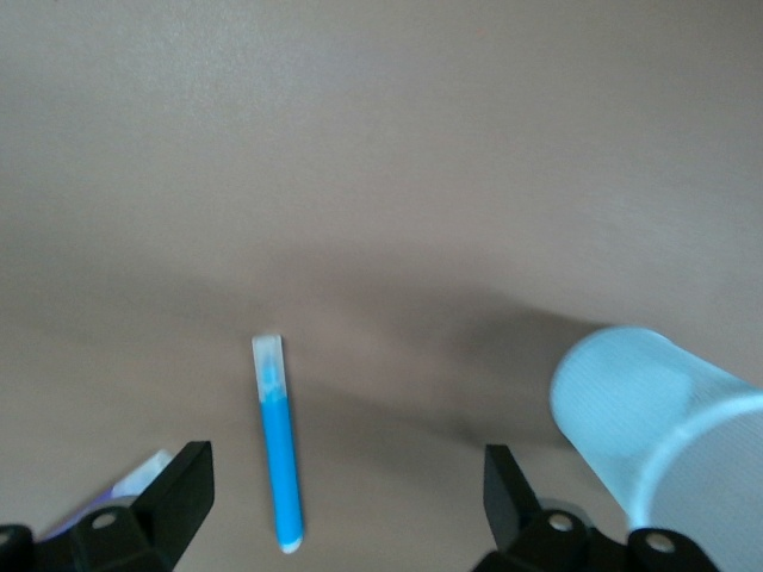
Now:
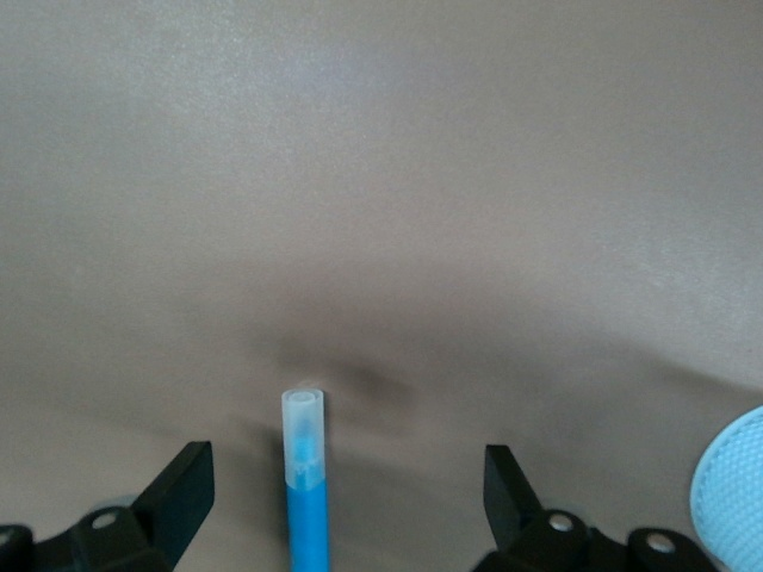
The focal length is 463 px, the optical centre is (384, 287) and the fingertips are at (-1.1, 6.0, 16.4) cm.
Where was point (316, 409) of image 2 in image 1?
[276, 348]
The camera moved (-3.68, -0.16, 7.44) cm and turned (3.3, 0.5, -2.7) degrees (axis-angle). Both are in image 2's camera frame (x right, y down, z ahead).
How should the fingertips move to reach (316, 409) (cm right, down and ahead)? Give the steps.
Same point in image 1: (276, 348)
Lens distortion: small
Without the rotation = (276, 348) rotated by (-3.3, -0.5, 2.7) degrees = (267, 370)
Disparity in x = 267 - 316 = -49 px
Pixels from centre = 267 - 384 = -117 px
Depth = (focal length * move right - pixels from centre * move ahead) / disparity = (463 * (-3.68) - (-117) * 7.44) / (-49) = (-1703.84 - (-870.48)) / (-49) = -833.36 / (-49) = 17.0 cm
Right of the camera = (x - centre x) * depth / focal length = (316 - 384) * 17.0 / 463 = -2.5 cm
Down from the camera = (y - centre y) * depth / focal length = (409 - 287) * 17.0 / 463 = 4.5 cm
Offset = (right, down, depth) - fingertips = (-2.5, 4.5, 17.0) - (-1.1, 6.0, 16.4) = (-1.4, -1.5, 0.6) cm
Between the fingers? maybe
